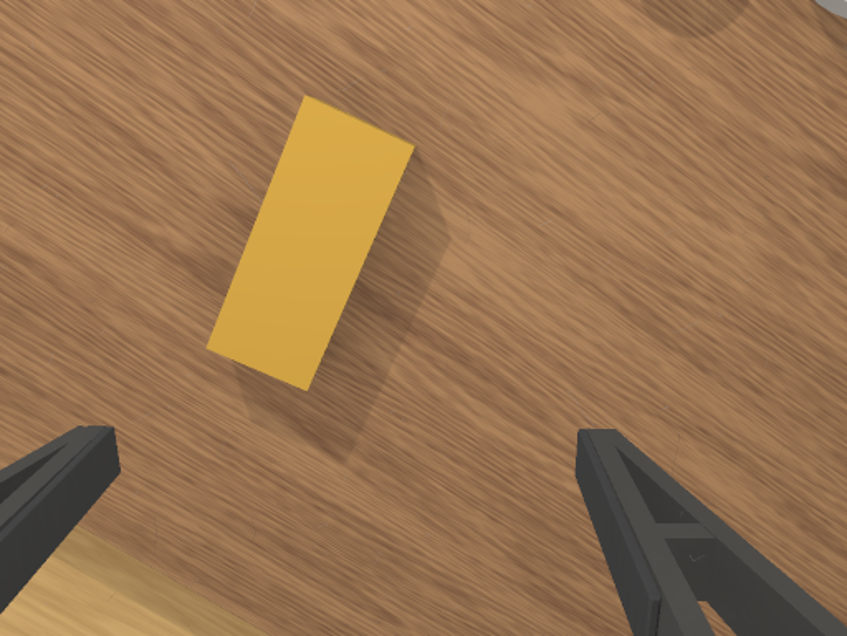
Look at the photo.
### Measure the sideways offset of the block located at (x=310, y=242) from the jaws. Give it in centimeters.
left: 4.4

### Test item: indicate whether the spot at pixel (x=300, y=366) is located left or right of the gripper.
left

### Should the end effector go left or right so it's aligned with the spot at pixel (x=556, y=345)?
right

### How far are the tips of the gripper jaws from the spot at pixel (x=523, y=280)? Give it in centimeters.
25.4

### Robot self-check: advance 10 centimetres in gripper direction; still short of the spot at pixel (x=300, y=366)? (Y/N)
Y.

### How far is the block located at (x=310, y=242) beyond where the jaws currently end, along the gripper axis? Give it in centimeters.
21.7

